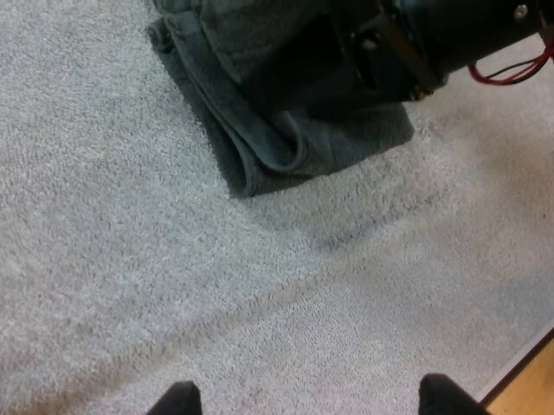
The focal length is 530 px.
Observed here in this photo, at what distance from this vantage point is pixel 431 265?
377 mm

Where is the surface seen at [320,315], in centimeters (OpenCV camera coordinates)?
(1.9, 5.9, 31.9)

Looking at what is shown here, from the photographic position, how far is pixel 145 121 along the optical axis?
294 millimetres

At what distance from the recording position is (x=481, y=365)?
14.81 inches

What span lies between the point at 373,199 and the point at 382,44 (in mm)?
154

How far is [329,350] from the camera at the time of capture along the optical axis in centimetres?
31.5

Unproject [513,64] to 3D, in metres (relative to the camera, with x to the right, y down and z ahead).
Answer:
(0.213, -0.144, 0.503)

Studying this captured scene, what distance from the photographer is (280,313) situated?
1.001 feet

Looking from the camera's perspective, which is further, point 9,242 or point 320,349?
point 320,349

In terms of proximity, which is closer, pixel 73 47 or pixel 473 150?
pixel 73 47

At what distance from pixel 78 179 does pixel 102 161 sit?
0.016 m

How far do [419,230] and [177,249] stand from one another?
18.2 cm

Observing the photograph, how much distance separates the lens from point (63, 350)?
0.242m

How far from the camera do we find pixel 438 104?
1.406 ft

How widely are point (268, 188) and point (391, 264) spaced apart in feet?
0.342

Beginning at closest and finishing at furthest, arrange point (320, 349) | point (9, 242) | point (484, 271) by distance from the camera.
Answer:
point (9, 242)
point (320, 349)
point (484, 271)

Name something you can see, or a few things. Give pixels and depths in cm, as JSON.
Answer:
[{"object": "folded towel", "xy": [277, 147], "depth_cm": 31.0}]

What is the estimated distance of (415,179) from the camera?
392 mm
